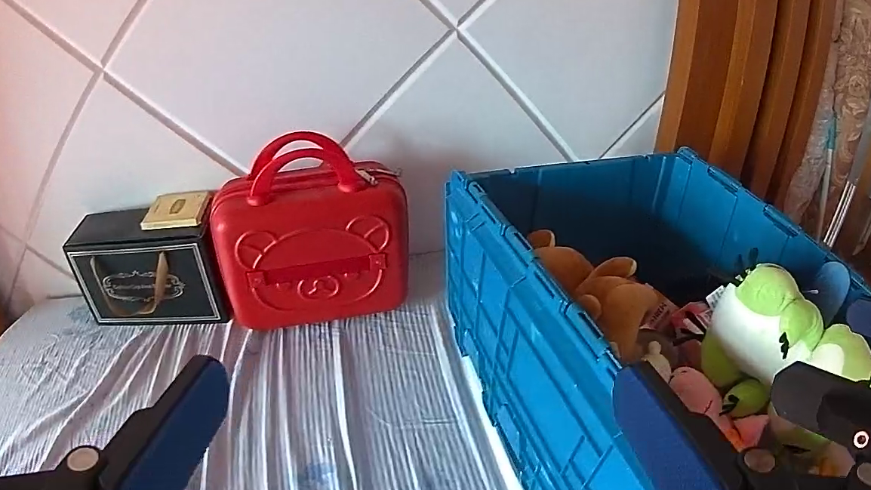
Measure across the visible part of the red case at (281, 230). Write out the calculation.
Physical span: about 28.8 cm
Edge pixels: (213, 242), (407, 210)
Apparent span = sqrt((407 - 213)^2 + (242 - 210)^2) = 197 px
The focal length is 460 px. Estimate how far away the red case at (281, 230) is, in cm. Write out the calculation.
Distance from the camera = focal length * physical span / apparent span = 460 * 28.8 / 197 = 67.2 cm
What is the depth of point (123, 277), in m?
0.67
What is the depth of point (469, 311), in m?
0.54
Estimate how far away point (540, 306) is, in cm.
37.6
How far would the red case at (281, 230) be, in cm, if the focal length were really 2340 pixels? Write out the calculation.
Distance from the camera = focal length * physical span / apparent span = 2340 * 28.8 / 197 = 342.1 cm
